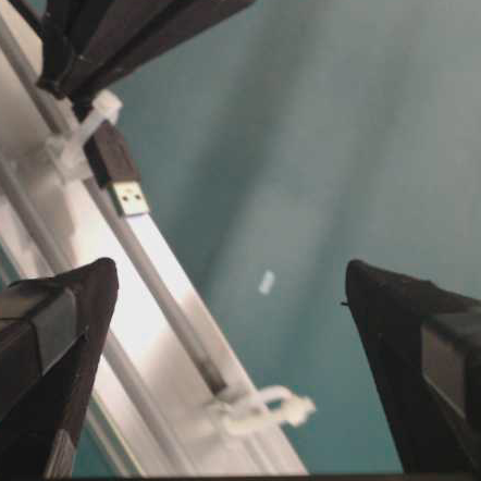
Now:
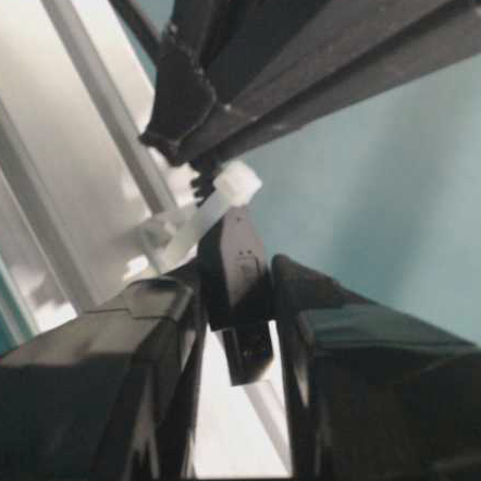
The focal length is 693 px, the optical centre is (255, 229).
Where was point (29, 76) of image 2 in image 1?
out of view
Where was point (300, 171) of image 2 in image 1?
[170, 115]
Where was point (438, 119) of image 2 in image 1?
[278, 77]
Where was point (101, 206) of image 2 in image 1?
[20, 131]
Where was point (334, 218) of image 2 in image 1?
[197, 147]
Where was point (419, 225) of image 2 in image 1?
[264, 152]
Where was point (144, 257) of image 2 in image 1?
[50, 162]
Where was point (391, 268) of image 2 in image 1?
[242, 182]
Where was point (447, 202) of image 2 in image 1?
[287, 136]
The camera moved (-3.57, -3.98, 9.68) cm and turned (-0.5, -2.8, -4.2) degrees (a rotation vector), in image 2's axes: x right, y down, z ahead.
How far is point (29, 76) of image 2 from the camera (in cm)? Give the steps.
In image 1: out of view, so can't triangulate
Depth ≈ 17.1 cm
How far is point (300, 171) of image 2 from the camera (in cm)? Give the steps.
In image 1: (170, 115)
Lens distortion: small
Corrected for the turn = (170, 115) rotated by (0.5, 2.8, 4.2) degrees = (213, 105)
Parallax in x = 213 - 300 = -87 px
Pixels from centre = 213 - 255 = -42 px
Depth = (focal length · move right - pixels from centre · move ahead) / parallax = (693 · (-3.57) - (-42) · 9.68) / (-87) = (-2474.01 - (-406.56)) / (-87) = -2067.45 / (-87) = 23.8 cm
